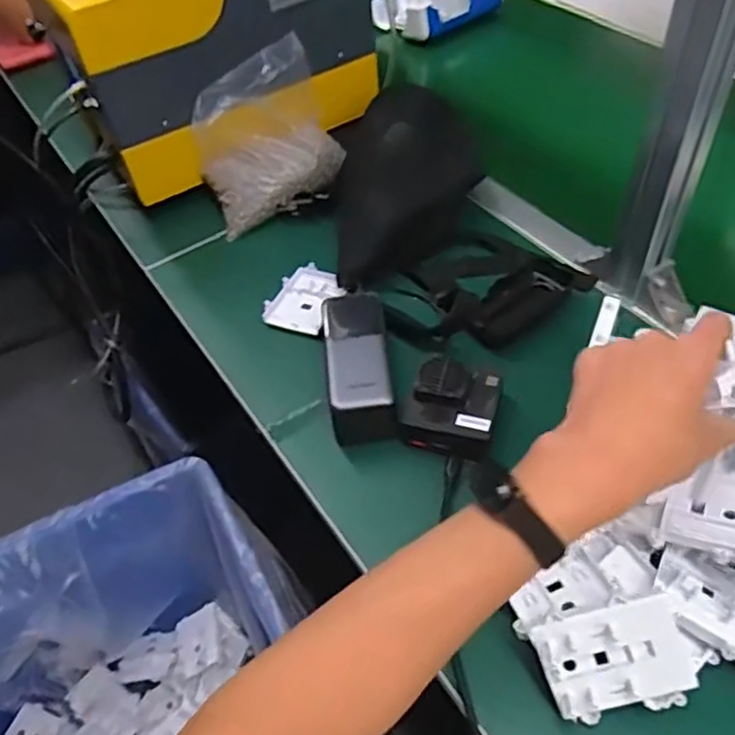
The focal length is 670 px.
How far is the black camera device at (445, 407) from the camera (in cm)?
55.8
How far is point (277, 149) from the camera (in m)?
0.704
